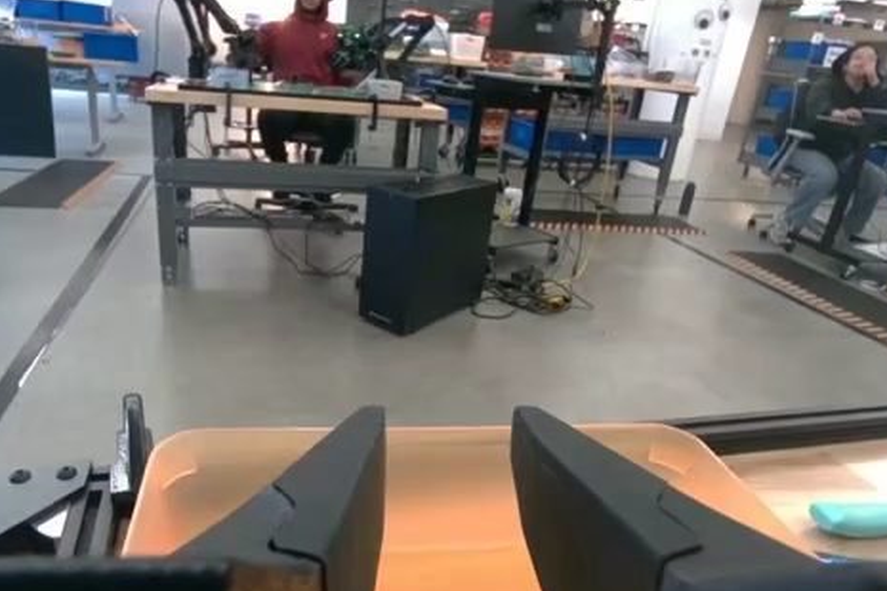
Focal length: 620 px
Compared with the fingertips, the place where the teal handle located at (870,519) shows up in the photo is lower.
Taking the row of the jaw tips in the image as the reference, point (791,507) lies below it.
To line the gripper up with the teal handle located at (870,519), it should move 25 centimeters right and 16 centimeters down.
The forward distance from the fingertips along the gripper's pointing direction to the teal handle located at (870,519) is 19 centimeters.
